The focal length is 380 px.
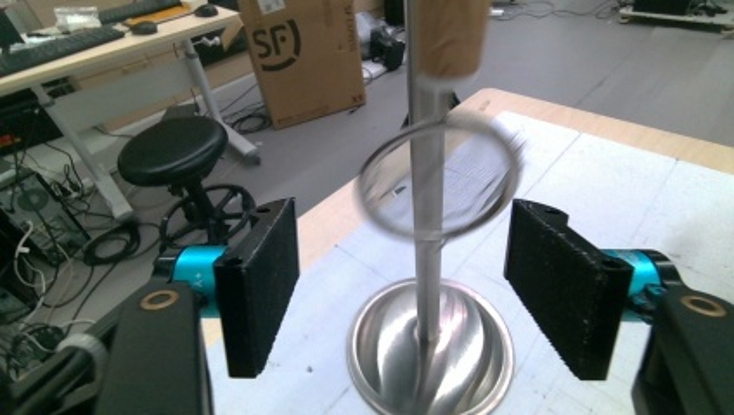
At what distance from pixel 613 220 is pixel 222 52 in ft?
8.067

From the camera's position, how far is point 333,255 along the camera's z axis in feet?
1.424

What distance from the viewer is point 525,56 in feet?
7.952

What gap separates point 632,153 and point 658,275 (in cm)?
55.6

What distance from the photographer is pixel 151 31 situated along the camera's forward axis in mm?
1241

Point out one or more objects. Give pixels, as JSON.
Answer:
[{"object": "blurred ring", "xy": [516, 165]}]

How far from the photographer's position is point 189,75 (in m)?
1.682

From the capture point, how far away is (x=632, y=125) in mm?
606

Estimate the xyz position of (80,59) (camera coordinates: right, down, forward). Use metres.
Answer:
(-0.866, -0.446, 1.128)

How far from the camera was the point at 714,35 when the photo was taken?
238.9cm

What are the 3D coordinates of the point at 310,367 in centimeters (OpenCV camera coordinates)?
(-4.9, 14.5, 33.5)

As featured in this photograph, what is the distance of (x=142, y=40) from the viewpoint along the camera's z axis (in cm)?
119.8

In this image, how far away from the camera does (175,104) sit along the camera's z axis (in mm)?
2204

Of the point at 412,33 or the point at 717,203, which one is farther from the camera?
the point at 717,203

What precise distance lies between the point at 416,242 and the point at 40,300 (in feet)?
4.902

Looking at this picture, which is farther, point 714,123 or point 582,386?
point 714,123

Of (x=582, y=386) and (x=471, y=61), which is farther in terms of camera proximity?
(x=582, y=386)

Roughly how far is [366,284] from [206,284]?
0.329 metres
